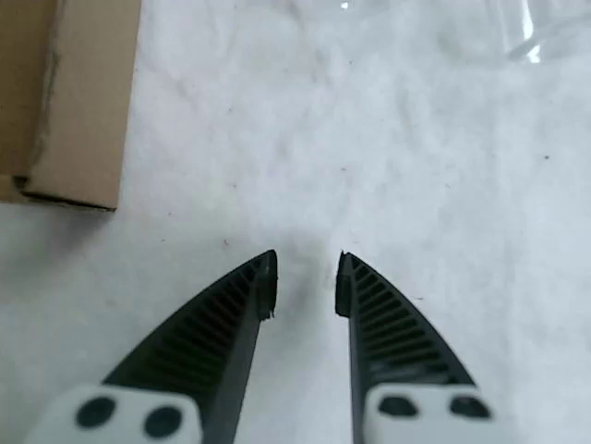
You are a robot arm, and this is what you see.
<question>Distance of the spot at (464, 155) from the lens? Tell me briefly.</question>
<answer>The camera is 194 millimetres from the spot at (464, 155).</answer>
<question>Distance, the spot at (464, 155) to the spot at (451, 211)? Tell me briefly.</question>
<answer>Somewhere around 27 millimetres.</answer>
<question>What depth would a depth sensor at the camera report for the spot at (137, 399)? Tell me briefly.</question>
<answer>Roughly 73 millimetres from the viewpoint.</answer>
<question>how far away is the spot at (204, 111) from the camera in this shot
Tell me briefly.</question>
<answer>Maybe 184 millimetres.</answer>
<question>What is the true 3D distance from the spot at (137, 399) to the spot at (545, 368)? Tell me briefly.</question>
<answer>Just about 182 millimetres.</answer>
